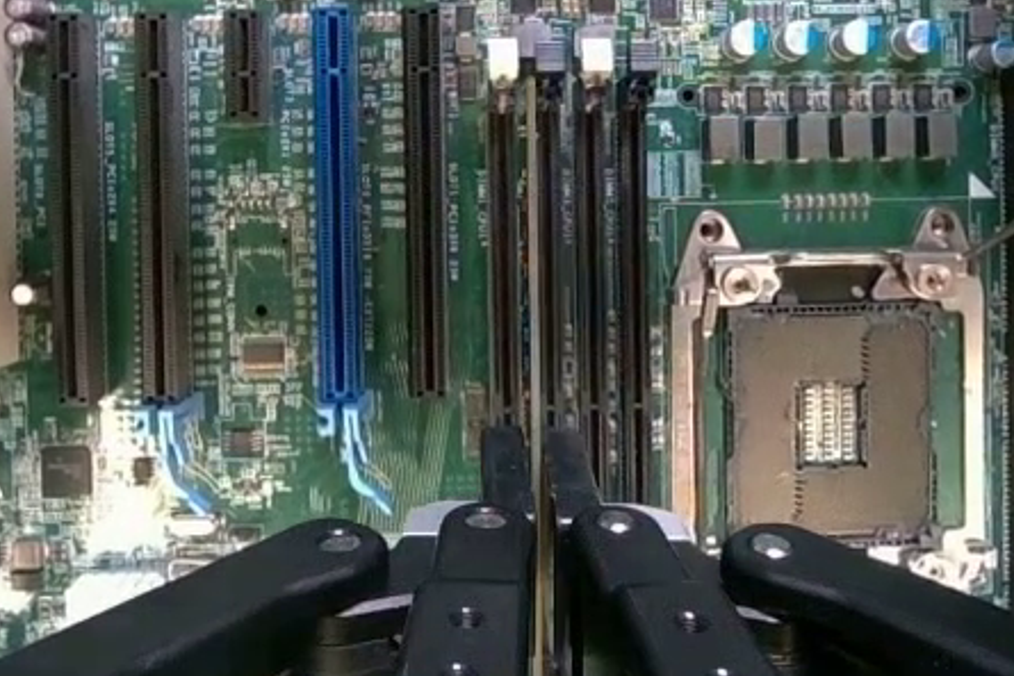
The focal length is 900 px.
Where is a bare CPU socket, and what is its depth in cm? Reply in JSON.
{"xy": [826, 415], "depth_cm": 21.5}
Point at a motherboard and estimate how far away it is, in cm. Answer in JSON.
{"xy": [258, 287], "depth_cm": 21.5}
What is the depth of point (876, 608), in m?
0.088
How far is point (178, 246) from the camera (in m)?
0.211
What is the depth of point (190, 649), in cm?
8.2
